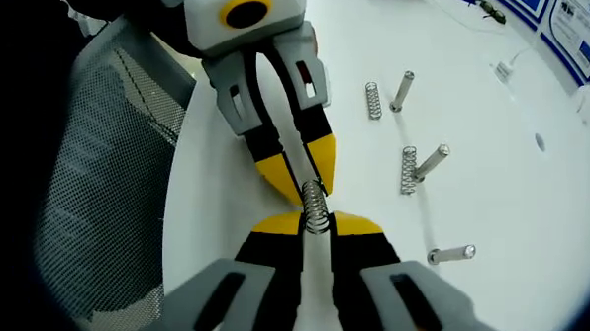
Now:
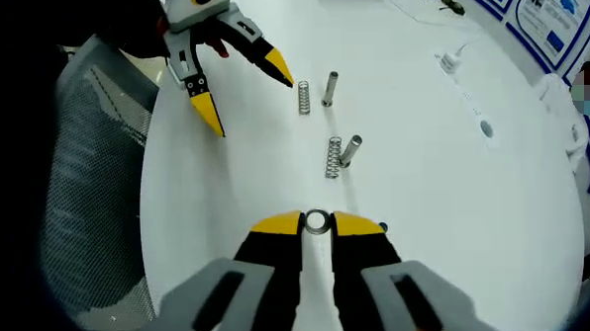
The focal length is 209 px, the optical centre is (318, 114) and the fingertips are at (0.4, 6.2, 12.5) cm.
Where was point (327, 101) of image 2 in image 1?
[396, 105]
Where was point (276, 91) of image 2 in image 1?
[342, 93]
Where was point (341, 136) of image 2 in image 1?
[415, 146]
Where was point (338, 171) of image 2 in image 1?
[414, 187]
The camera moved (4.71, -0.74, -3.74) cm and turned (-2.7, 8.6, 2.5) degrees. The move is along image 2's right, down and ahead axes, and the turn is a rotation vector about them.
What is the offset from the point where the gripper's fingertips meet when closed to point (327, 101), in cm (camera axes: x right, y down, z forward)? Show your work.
In image 1: (396, 105)
Lens distortion: too large to triangulate
Depth by eye ≈ 29.5 cm
Right of the camera = (x − centre x) × depth / focal length = (327 − 318) × 29.5 / 209 = 1.3 cm
Down from the camera = (y − centre y) × depth / focal length = (101 − 114) × 29.5 / 209 = -1.8 cm
Offset = (right, down, depth) − fingertips = (1.3, -1.8, 29.5) − (0.4, 6.2, 12.5) = (0.9, -8.0, 17.0) cm
Is that point where the fingertips would close? no
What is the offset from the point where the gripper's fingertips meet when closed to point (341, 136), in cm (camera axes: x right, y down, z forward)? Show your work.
In image 1: (415, 146)
Lens distortion: too large to triangulate
Depth by eye ≈ 27.3 cm
Right of the camera = (x − centre x) × depth / focal length = (341 − 318) × 27.3 / 209 = 3.0 cm
Down from the camera = (y − centre y) × depth / focal length = (136 − 114) × 27.3 / 209 = 2.9 cm
Offset = (right, down, depth) − fingertips = (3.0, 2.9, 27.3) − (0.4, 6.2, 12.5) = (2.6, -3.3, 14.8) cm
Is that point where the fingertips would close? no
